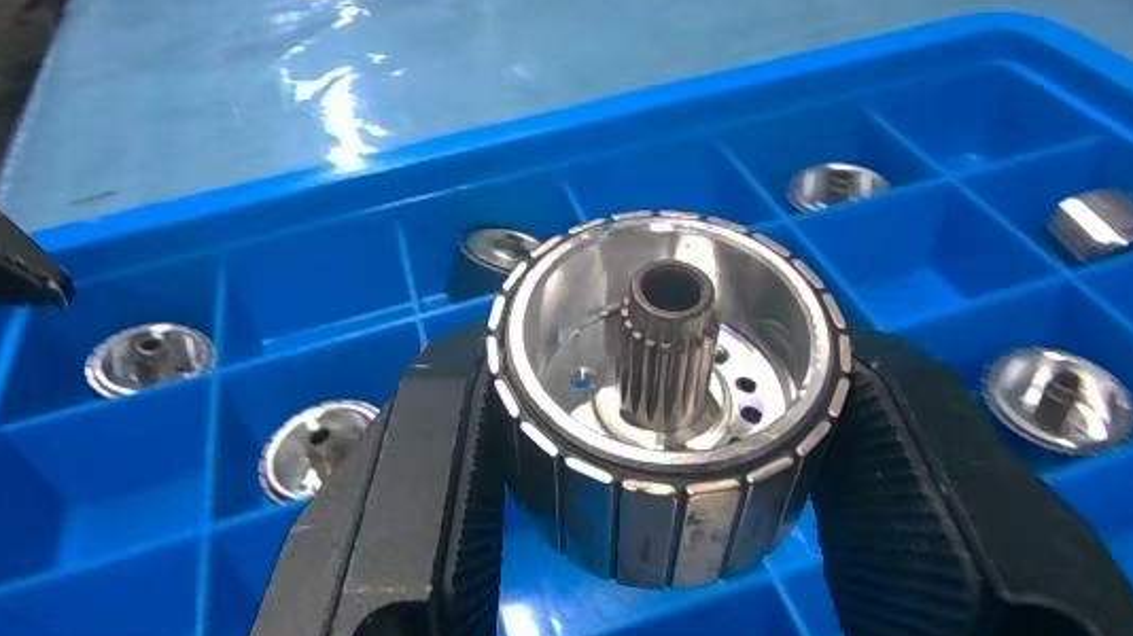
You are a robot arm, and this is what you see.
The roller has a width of 3.4 cm.
